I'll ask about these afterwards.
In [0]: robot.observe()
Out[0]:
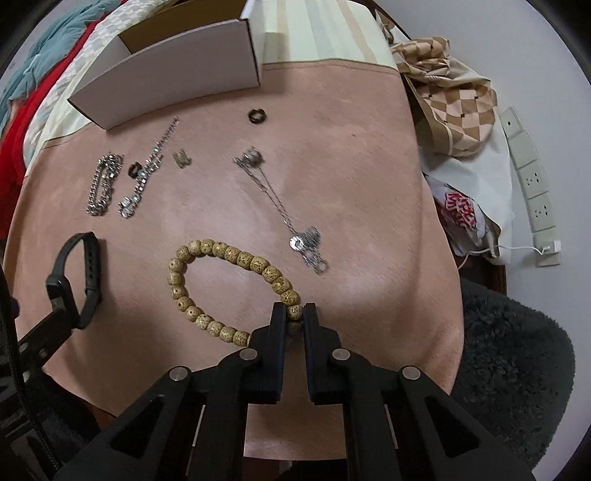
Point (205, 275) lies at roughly 5.5 inches from the camera.
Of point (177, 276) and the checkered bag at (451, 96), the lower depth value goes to point (177, 276).
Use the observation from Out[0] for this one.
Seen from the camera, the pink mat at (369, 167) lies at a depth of 5.7 inches.
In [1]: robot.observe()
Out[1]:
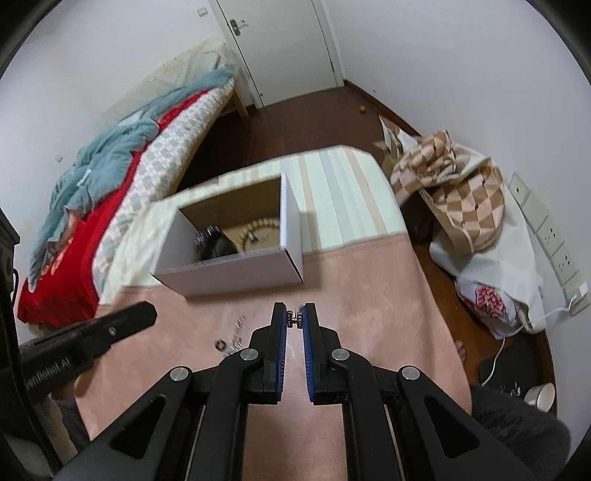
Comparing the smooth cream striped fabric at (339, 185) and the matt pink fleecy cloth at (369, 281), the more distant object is the smooth cream striped fabric.
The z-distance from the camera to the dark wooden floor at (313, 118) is 60.0 inches.
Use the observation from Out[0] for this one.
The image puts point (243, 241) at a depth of 5.5 inches.
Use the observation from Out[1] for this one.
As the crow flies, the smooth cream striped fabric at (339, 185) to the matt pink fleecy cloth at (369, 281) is 6.5 inches.
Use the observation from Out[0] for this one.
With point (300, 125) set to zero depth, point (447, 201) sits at 12.0 inches.
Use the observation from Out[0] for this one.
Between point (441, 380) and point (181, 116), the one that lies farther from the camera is point (181, 116).
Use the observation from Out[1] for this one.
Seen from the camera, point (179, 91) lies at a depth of 55.5 inches.
